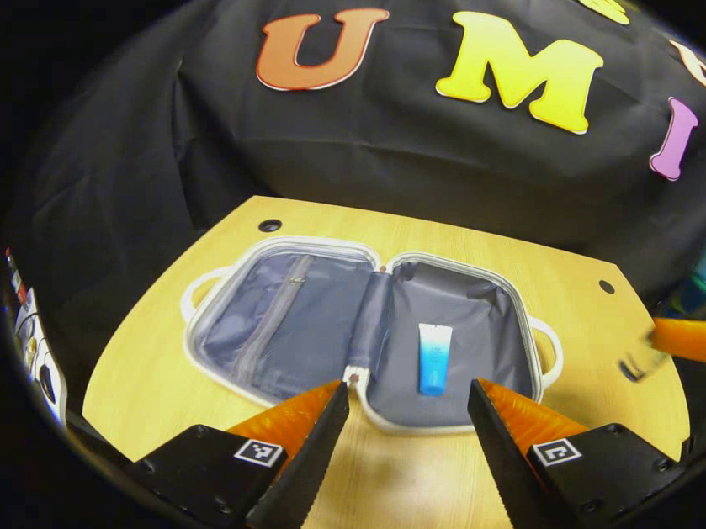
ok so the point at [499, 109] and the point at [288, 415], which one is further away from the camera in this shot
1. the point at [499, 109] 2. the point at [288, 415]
1
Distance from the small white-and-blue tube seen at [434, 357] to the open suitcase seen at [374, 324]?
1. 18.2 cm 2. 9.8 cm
2
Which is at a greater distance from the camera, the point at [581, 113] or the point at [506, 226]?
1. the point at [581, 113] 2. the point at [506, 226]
2
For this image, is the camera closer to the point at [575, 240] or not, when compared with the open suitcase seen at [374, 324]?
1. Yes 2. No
2
